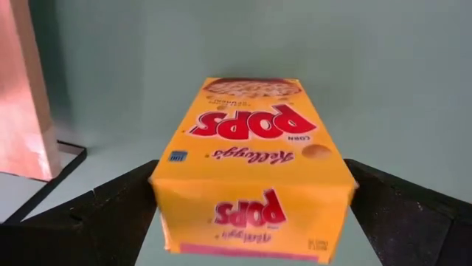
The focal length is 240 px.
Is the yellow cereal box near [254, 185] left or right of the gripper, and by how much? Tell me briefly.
About 0.4cm to the left, I think.

